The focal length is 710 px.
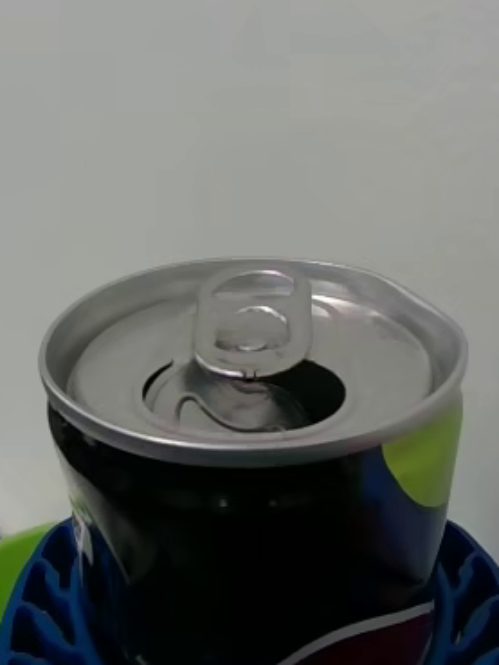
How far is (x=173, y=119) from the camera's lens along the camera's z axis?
26.8 cm

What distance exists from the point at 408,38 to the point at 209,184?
100 millimetres

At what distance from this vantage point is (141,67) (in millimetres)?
271

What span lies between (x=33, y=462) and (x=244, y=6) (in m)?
0.410

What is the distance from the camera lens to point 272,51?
0.222 meters

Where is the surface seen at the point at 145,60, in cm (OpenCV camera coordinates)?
(-4.0, -10.5, 26.7)

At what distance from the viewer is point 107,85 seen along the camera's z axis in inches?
11.47

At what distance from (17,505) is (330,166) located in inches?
19.35

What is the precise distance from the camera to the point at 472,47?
18.2 cm

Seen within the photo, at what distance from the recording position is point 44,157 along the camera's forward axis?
35.6 cm

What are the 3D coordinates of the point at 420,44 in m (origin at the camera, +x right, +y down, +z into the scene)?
(0.047, -0.080, 0.191)

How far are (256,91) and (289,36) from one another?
0.023 m

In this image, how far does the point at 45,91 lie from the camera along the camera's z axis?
33.1 centimetres

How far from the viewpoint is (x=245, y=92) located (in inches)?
9.32

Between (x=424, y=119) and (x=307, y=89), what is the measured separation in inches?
1.62

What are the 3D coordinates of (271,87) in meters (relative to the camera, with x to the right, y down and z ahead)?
(0.007, -0.081, 0.228)

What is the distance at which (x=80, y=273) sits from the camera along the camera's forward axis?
372 mm

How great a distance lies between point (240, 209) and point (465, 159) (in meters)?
0.093
